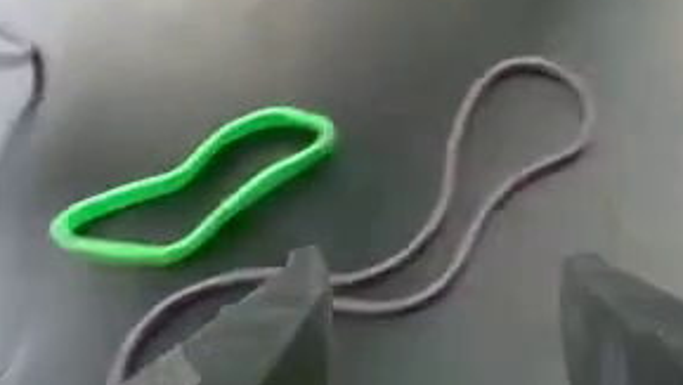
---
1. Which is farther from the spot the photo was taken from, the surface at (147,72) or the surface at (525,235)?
That's the surface at (147,72).
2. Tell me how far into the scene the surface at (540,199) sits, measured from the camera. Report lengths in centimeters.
Its depth is about 18.8 cm.
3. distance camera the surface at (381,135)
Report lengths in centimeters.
Roughly 20.7 cm from the viewpoint.
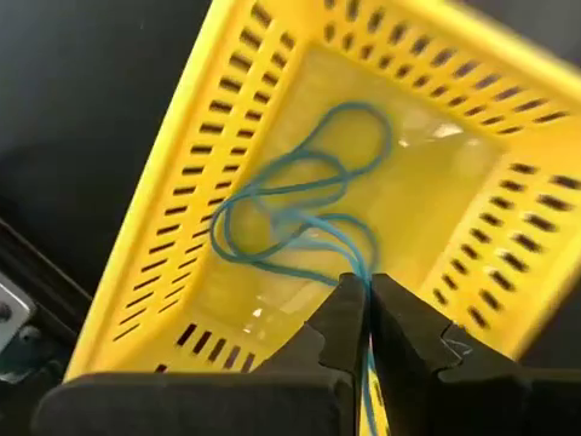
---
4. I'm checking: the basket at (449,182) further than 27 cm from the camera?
no
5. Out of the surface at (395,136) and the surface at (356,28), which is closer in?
The surface at (356,28) is in front.
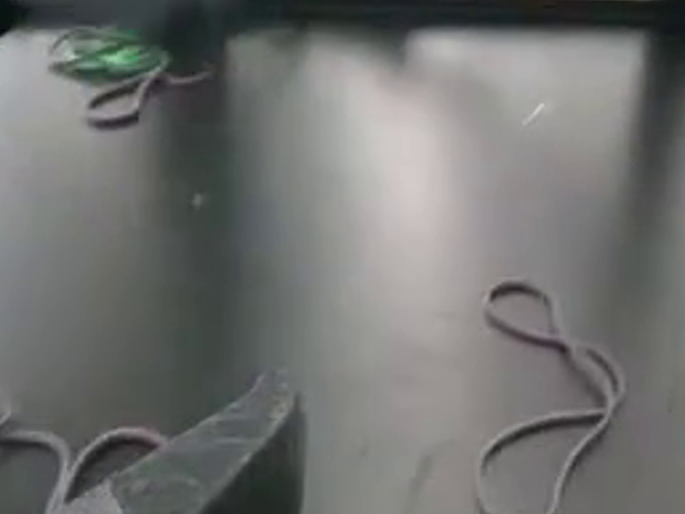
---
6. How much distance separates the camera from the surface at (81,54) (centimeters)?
55.7 cm, roughly.
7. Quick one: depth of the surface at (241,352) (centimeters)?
It's 33.2 cm away.
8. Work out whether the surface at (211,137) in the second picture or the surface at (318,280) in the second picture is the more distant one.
That's the surface at (318,280) in the second picture.
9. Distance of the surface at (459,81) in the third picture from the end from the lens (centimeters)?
Around 21.2 cm.
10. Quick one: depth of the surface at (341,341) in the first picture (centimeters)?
It's 18.0 cm away.
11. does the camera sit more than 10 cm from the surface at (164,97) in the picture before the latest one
yes
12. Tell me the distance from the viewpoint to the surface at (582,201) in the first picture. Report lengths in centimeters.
18.5 cm from the camera.
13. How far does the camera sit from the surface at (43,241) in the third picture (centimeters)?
It's about 39.5 cm away.
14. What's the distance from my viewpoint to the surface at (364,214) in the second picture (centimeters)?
Its depth is about 15.9 cm.
